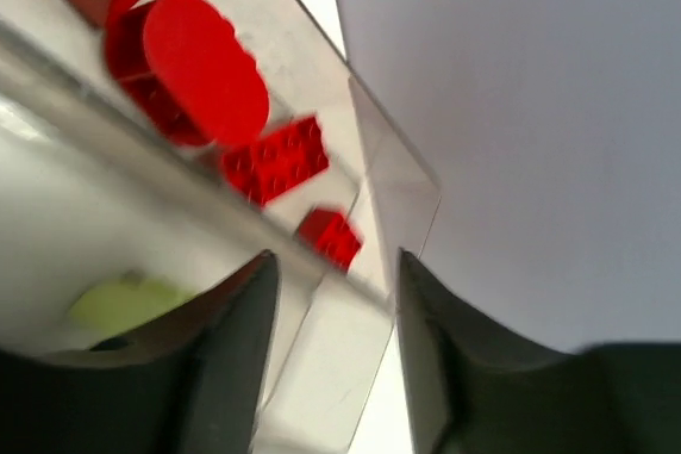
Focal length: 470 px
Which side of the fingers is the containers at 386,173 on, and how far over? 2.5 cm right
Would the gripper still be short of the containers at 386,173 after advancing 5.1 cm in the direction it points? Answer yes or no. Yes
